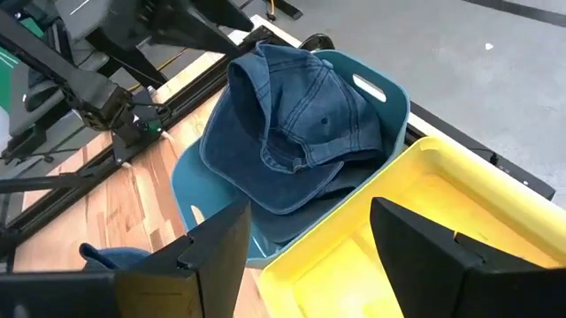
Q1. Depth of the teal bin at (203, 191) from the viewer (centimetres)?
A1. 39 centimetres

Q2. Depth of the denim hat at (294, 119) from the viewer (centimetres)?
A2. 36 centimetres

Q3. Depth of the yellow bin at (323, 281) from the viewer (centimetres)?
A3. 34 centimetres

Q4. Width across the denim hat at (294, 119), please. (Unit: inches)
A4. 8 inches

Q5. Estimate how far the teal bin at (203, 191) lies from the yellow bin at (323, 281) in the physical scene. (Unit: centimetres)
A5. 19 centimetres

